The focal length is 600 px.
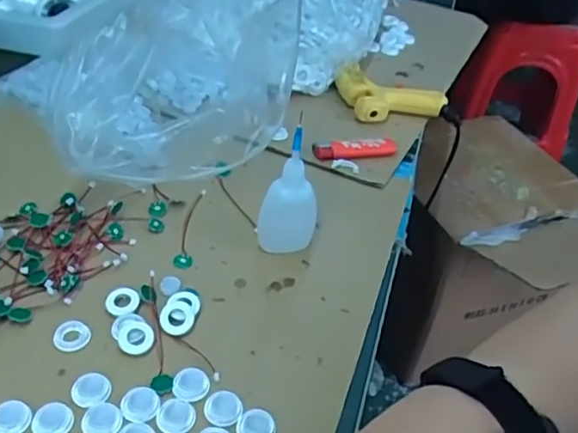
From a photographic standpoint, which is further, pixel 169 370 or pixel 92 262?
pixel 92 262

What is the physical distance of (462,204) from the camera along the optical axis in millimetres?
1040

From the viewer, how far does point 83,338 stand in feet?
1.275

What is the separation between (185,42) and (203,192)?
5.67 inches

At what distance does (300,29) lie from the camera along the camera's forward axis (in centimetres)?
70.8

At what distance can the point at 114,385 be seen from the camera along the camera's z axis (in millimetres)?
367

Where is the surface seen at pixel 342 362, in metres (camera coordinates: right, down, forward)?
(0.036, 0.098, 0.400)

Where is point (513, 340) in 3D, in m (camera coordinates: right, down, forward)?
(0.124, 0.069, 0.333)

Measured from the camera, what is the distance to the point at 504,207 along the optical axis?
1053mm

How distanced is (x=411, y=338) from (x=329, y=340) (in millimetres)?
812

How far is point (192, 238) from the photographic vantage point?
1.563ft

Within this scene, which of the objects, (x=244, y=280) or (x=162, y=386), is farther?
(x=244, y=280)

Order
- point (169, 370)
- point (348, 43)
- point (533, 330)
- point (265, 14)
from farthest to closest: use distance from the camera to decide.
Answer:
point (348, 43), point (265, 14), point (169, 370), point (533, 330)

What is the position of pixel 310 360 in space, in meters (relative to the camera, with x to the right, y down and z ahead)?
(0.014, 0.096, 0.399)

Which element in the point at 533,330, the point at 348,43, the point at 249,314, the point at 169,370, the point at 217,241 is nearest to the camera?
the point at 533,330

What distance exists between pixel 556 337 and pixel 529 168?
932 millimetres

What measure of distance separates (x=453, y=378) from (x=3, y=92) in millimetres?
519

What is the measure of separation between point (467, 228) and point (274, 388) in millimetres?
709

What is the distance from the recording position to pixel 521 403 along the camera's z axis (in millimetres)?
283

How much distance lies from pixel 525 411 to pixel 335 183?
0.307 m

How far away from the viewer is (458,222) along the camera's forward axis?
3.323 ft

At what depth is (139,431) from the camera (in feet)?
1.126

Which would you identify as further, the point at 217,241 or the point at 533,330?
the point at 217,241
